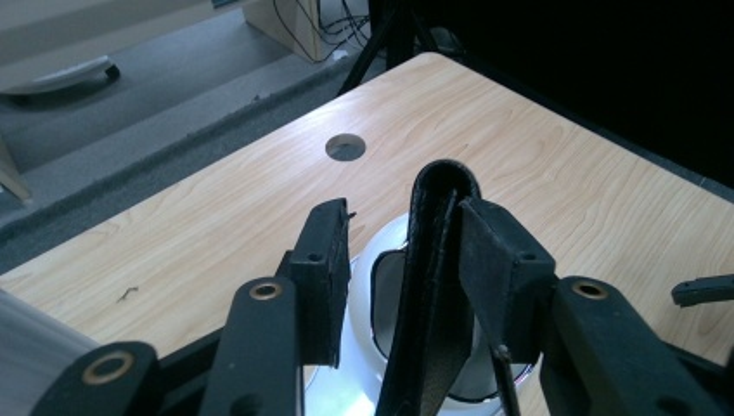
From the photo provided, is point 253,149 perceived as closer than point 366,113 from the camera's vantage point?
Yes

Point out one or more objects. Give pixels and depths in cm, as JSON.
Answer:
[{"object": "white stand", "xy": [364, 293], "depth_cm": 22.9}]

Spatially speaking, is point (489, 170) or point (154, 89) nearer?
point (489, 170)

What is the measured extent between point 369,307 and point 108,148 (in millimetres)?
1418

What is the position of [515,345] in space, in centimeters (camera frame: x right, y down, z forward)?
(3.0, 2.8, 7.7)

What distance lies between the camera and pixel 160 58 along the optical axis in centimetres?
161.9

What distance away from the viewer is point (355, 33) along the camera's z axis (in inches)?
66.53

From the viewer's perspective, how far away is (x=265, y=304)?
6.6cm

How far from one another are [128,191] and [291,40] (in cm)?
90.7

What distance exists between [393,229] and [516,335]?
170 millimetres

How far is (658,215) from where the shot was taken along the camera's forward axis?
1.284ft

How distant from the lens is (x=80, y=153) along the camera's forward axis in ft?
4.178

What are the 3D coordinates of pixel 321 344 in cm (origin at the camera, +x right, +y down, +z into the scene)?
(-1.0, 2.9, 8.0)

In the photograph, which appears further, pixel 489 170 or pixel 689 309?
pixel 489 170

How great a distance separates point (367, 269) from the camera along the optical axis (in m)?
0.235

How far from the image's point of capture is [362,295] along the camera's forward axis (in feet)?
0.753

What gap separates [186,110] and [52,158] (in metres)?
0.456

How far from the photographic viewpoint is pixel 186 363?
0.210ft
